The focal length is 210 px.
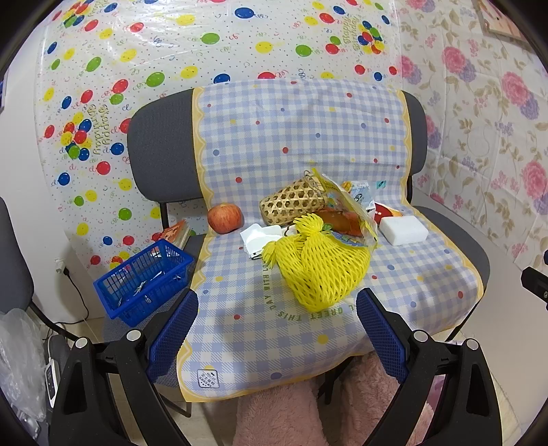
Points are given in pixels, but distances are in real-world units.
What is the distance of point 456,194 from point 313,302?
2.362 ft

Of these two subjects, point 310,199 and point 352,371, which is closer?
point 352,371

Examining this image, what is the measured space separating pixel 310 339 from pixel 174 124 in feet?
1.681

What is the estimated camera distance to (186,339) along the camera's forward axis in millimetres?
258

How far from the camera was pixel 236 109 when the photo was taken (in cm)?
41.5

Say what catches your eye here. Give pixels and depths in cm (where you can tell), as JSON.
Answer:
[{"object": "yellow snack wrapper", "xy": [349, 213]}, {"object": "yellow foam net", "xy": [322, 271]}, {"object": "woven bamboo basket", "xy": [291, 206], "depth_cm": 43.7}, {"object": "white crumpled paper", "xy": [260, 237], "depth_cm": 39.3}, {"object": "blue plastic basket", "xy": [144, 278], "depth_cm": 34.4}, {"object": "apple", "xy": [224, 218], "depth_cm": 46.4}]

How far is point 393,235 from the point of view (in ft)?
1.270

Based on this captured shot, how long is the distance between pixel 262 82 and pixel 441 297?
0.578 metres

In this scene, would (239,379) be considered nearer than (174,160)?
Yes

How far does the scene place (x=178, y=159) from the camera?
0.438 meters

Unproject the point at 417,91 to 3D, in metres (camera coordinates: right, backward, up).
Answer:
(0.559, -0.550, 0.561)

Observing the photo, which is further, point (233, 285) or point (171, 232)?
point (171, 232)

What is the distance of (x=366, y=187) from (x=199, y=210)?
47.1 cm

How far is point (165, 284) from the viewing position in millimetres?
308

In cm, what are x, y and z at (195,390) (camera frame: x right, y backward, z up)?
(-10.8, -21.2, -21.0)

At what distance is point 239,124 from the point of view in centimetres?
42.6

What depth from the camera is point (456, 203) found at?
1.854ft

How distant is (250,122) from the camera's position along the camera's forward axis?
426 mm
